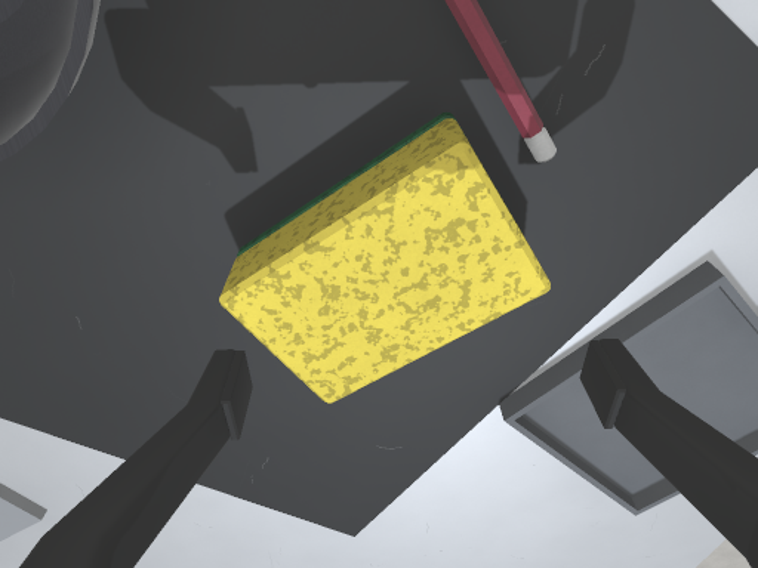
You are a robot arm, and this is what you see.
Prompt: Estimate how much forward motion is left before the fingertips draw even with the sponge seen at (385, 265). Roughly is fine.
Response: 4 centimeters

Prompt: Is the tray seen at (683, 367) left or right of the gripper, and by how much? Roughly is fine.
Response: 12 centimeters right

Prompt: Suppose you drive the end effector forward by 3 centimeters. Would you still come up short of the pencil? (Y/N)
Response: Y

